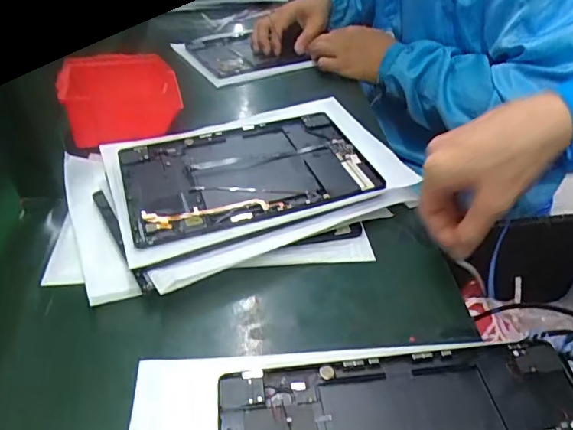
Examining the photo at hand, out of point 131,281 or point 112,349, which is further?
point 131,281

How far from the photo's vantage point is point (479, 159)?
34.1 centimetres

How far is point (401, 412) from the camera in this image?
12.51 inches

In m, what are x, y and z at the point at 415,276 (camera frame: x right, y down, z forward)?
(0.112, 0.053, 0.423)

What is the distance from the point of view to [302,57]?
0.789 metres

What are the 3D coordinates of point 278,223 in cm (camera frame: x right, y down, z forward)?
(-0.7, 0.8, 43.2)

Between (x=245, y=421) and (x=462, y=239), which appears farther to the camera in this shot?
(x=462, y=239)

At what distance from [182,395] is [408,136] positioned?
0.538 meters

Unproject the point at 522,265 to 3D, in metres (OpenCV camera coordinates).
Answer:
(0.355, 0.077, 0.735)

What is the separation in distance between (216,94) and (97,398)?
0.467 meters

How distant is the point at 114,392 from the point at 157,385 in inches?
1.19

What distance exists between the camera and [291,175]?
1.588ft

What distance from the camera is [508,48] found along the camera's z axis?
58.1 cm

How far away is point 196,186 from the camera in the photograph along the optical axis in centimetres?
46.9

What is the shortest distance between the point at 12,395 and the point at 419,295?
1.010ft

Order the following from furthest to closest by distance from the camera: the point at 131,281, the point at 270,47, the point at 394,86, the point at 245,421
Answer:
the point at 270,47, the point at 394,86, the point at 131,281, the point at 245,421

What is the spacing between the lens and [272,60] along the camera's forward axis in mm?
778

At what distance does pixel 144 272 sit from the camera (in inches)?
15.50

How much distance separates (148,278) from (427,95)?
46.3 cm

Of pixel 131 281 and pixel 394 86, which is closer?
pixel 131 281

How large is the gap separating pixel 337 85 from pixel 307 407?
0.550 meters

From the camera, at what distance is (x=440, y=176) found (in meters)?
0.362

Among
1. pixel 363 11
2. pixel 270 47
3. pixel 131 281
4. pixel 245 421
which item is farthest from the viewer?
pixel 363 11
